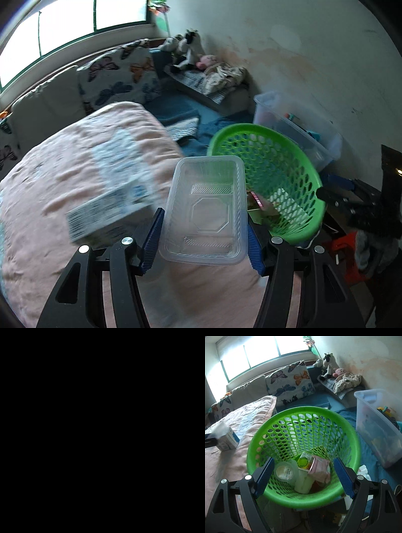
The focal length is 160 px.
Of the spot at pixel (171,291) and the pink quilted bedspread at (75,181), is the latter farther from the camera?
yes
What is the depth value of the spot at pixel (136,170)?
25 centimeters
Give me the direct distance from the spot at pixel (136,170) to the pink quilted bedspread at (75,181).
13 centimeters
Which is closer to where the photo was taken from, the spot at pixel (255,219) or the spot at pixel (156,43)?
the spot at pixel (255,219)
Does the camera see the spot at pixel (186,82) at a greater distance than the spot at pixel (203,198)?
yes
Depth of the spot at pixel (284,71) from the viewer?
64 centimeters
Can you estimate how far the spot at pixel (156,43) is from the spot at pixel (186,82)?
66 centimeters
